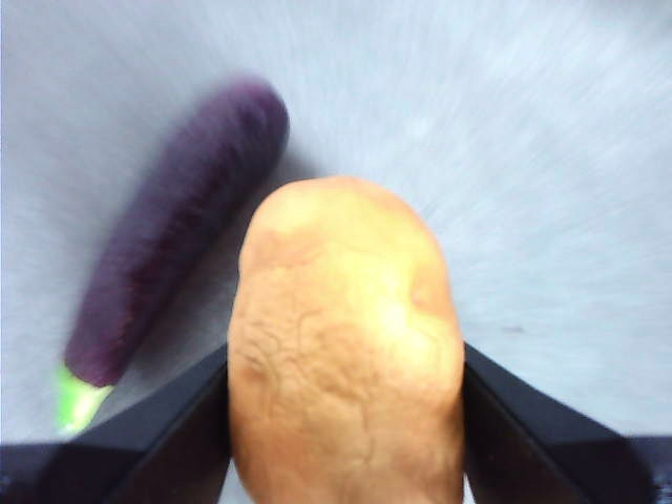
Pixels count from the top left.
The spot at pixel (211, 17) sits 26 centimetres from the camera.
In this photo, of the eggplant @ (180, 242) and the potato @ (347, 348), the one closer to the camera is the potato.
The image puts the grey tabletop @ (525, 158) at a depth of 23 centimetres.
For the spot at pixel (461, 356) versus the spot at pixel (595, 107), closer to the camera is the spot at pixel (461, 356).
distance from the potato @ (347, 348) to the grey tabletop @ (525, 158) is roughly 18 centimetres
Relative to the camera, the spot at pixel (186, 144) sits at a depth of 20 centimetres.
